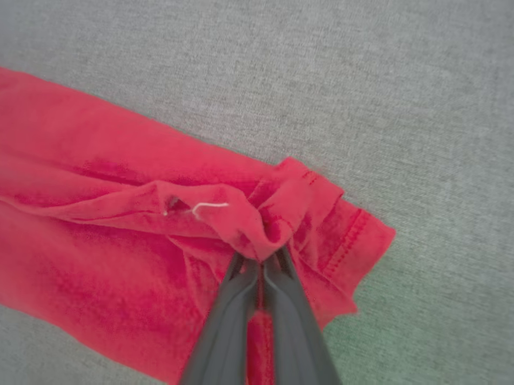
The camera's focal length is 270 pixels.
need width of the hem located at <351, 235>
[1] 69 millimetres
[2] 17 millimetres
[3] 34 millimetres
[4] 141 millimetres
2
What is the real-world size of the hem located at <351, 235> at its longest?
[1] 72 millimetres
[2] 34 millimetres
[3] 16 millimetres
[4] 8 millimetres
2
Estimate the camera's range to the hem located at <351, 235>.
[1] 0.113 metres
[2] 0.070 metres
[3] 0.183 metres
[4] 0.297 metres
1
